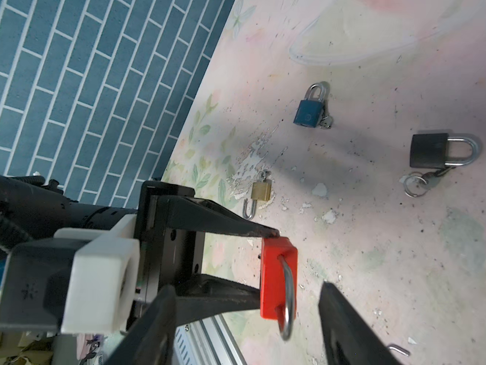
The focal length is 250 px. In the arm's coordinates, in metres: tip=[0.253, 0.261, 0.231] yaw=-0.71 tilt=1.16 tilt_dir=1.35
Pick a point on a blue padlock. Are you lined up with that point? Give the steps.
Blue padlock: pixel (308, 110)
Where the gripper would land if lowered vertically: (417, 293)
Gap right in the image ~ -0.070 m
Gap up in the image ~ 0.219 m
Image right, in the arm's axes = (cos(yaw), sin(yaw)) = (cos(-0.71), sin(-0.71)) = (0.758, -0.652)
Image up, in the arm's axes = (-sin(yaw), cos(yaw)) = (0.652, 0.758)
Move = gap right * image right + gap up * image up = -0.070 * (0.758, -0.652) + 0.219 * (0.652, 0.758) = (0.090, 0.212) m
Target = tip + move = (0.253, 0.261) + (0.090, 0.212) = (0.343, 0.473) m
Length of the move = sqrt(0.090**2 + 0.212**2) = 0.230 m
Lined up (within 0.02 m)? 0.230 >= 0.02, so no
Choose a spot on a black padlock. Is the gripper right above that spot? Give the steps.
Black padlock: pixel (429, 154)
Where the gripper would land if lowered vertically: (417, 293)
Gap right in the image ~ 0.047 m
Gap up in the image ~ 0.110 m
Image right, in the arm's axes = (cos(yaw), sin(yaw)) = (cos(-0.71), sin(-0.71)) = (0.758, -0.652)
Image up, in the arm's axes = (-sin(yaw), cos(yaw)) = (0.652, 0.758)
Move = gap right * image right + gap up * image up = 0.047 * (0.758, -0.652) + 0.110 * (0.652, 0.758) = (0.107, 0.053) m
Target = tip + move = (0.253, 0.261) + (0.107, 0.053) = (0.360, 0.314) m
Length of the move = sqrt(0.107**2 + 0.053**2) = 0.119 m
Lined up (within 0.02 m)? 0.119 >= 0.02, so no
